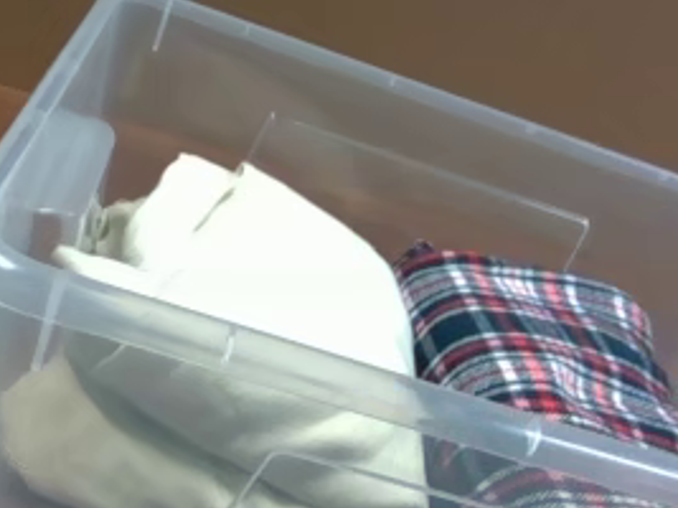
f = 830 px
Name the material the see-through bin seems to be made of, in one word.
Plastic
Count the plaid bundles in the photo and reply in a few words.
One plaid bundle
How far is the container near x=237, y=407 from me, looking through this camera (inches)? Round it.
~8 in
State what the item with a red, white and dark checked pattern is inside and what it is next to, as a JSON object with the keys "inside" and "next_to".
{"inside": "clear bin", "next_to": "cream cloth"}
